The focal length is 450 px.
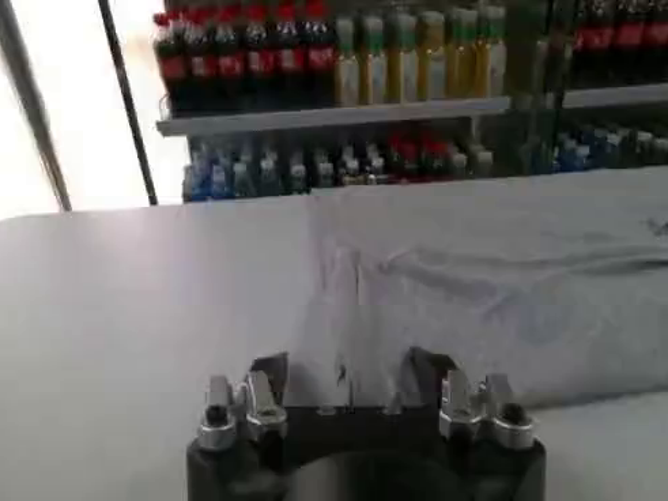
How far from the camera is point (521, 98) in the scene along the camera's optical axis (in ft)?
3.591

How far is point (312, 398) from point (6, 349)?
7.27 inches

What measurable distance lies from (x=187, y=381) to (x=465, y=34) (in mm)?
1105

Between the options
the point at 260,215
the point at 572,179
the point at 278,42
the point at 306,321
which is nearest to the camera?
the point at 306,321

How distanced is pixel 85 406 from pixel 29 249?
0.212 metres

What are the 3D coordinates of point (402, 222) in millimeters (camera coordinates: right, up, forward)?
(56, 23, 373)

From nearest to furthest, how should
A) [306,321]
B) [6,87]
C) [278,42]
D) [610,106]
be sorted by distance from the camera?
[306,321]
[278,42]
[610,106]
[6,87]

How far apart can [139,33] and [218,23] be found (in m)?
0.669

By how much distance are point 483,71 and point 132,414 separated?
1136 millimetres

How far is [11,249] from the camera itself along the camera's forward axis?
363mm

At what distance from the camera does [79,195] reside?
1.841 m

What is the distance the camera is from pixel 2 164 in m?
1.787

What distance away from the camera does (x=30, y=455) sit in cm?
19.0

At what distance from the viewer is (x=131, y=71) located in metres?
1.616

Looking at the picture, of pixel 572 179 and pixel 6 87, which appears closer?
pixel 572 179

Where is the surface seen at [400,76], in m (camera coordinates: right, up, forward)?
(0.162, 0.424, 1.100)

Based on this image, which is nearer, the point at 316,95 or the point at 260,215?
the point at 260,215

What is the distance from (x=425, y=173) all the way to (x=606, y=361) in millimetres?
1031

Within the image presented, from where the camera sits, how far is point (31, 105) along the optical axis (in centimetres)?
163.6

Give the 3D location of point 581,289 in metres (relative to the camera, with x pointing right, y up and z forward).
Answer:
(0.152, -0.024, 0.278)

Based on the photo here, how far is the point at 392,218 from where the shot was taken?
0.379 m

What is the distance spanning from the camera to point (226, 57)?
1052mm

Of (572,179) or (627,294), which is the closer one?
(627,294)
